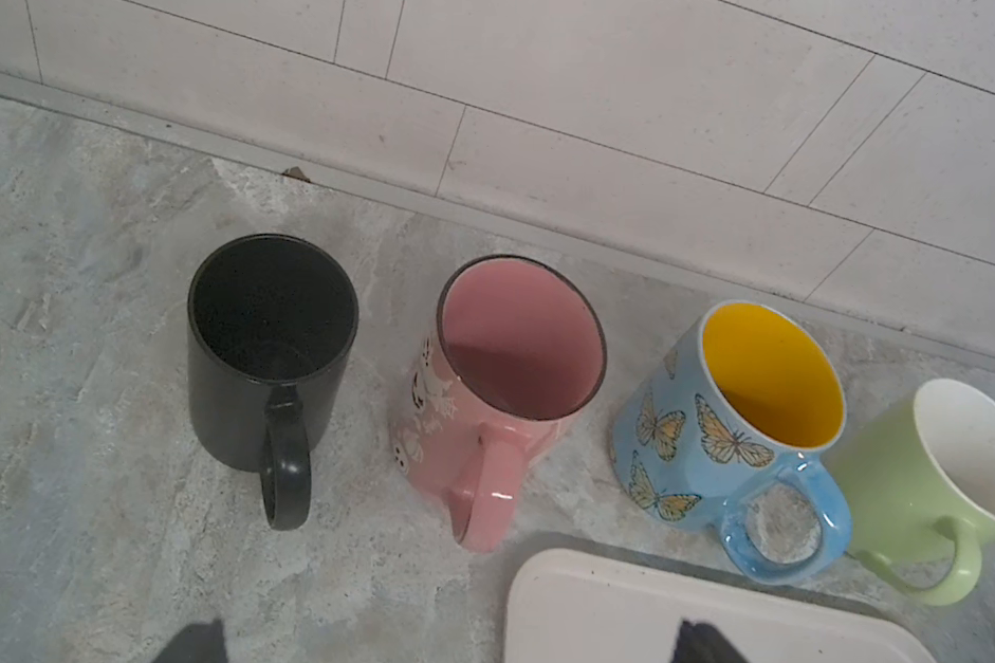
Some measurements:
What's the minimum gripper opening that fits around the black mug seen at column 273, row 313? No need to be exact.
Somewhere near 7 centimetres.
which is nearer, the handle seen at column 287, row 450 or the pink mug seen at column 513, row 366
The handle is the nearer one.
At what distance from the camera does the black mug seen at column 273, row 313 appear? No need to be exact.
Around 39 centimetres.
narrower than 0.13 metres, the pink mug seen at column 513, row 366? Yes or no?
yes
